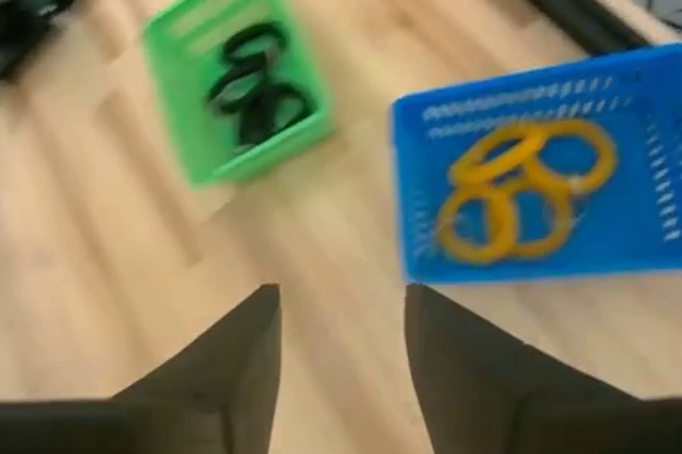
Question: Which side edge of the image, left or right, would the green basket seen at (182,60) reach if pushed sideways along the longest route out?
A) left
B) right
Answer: B)

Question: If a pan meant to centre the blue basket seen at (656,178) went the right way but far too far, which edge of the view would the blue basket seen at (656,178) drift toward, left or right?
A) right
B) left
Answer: B)

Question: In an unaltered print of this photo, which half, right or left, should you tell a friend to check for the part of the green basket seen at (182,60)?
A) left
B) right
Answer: A)

